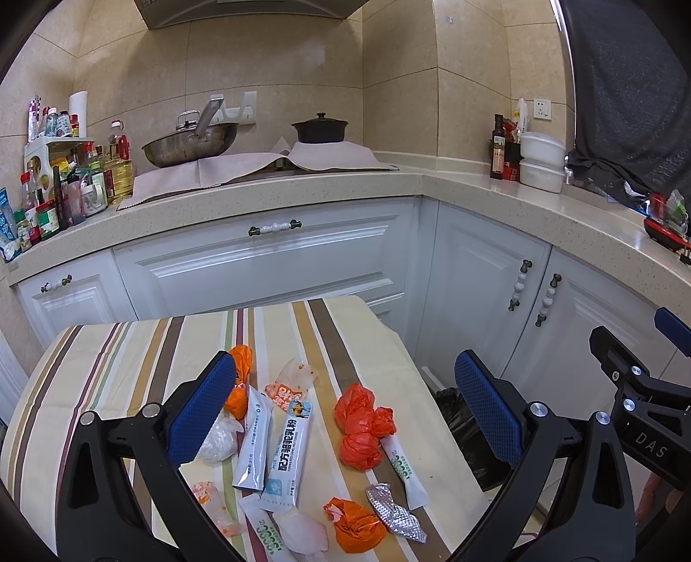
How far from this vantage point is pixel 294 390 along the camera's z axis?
0.306 metres

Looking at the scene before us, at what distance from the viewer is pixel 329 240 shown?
65.4 cm

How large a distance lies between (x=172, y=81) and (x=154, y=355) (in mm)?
1018

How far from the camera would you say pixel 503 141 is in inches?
27.66

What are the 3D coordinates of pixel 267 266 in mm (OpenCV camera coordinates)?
(-186, -31, 610)

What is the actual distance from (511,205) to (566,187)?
0.583 meters

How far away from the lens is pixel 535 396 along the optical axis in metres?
0.469

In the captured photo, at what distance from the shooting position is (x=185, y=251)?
1.650ft

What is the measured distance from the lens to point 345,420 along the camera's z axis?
25.6 centimetres

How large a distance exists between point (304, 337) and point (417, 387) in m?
0.196

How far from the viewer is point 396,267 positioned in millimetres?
796

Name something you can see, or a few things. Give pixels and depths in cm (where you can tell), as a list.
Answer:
- striped cloth (108, 359)
- silver foil wrapper (395, 512)
- wok (190, 145): 54.3 cm
- black pot (319, 128): 74.6 cm
- blue-white powder sachet (286, 454): 22.0 cm

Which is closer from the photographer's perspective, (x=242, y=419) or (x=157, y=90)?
(x=242, y=419)

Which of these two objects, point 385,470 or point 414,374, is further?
point 414,374

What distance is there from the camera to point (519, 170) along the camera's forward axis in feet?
2.514

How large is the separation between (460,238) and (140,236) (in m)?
0.745

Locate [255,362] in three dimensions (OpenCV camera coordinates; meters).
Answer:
(-0.137, 0.124, 0.368)
